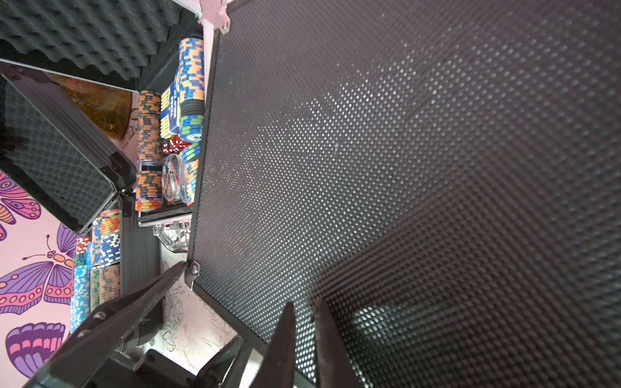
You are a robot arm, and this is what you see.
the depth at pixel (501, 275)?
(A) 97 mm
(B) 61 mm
(B)
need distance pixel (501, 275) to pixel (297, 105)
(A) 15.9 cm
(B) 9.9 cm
(B)
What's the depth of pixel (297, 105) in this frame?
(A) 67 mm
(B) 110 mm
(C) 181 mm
(B)
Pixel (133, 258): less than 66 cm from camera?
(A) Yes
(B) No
(A)
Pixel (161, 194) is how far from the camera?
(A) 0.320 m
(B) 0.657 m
(A)
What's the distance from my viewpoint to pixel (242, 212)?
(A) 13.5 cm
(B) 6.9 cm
(A)
